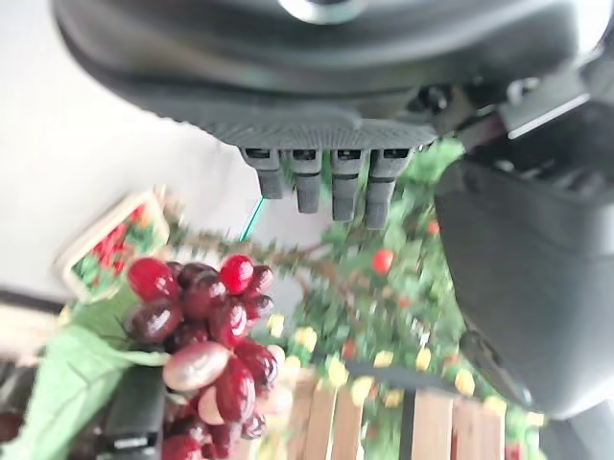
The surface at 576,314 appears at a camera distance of 6.5 centimeters.
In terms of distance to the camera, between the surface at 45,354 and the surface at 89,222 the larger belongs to the surface at 89,222.
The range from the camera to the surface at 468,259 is 8.1 centimeters.
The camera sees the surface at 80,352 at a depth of 12.8 centimeters.
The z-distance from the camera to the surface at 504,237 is 6.9 centimeters.
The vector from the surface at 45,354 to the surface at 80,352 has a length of 1.2 centimeters.
